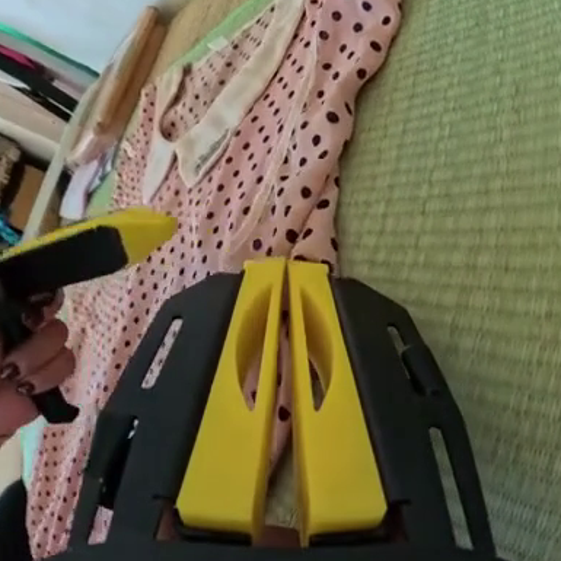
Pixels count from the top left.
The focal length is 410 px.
Operator: Say how far the spot at (491, 324) is from the spot at (484, 290). I need it in centimeters. Tell me briefly.
Robot: My estimate is 1.2 centimeters.
Operator: From this vantage point, how far off is the spot at (13, 534) in centimeters? Tell me briefly.
Robot: I'd estimate 45.9 centimeters.
Operator: Farther one, the spot at (449, 171) or the spot at (491, 324)? Tell me briefly.
Robot: The spot at (449, 171) is further.
